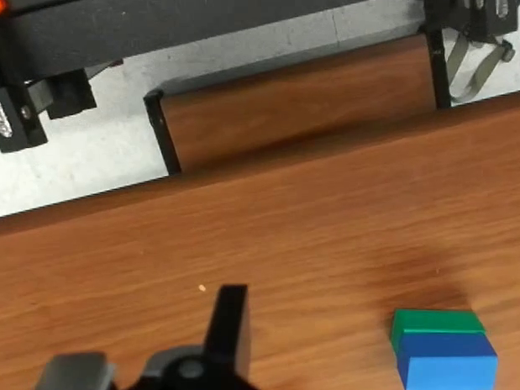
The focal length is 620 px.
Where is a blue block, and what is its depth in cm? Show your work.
Location: (449, 371)
Endpoints: (397, 363), (496, 363)
Span in the image = 496 - 397 = 99 px
Physical span ≈ 6.7 cm
Distance = focal length × physical span / span in the image = 620 × 6.7 / 99 = 42.0 cm
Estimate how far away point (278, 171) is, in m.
0.411
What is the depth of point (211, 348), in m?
0.124
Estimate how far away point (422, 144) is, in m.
0.411
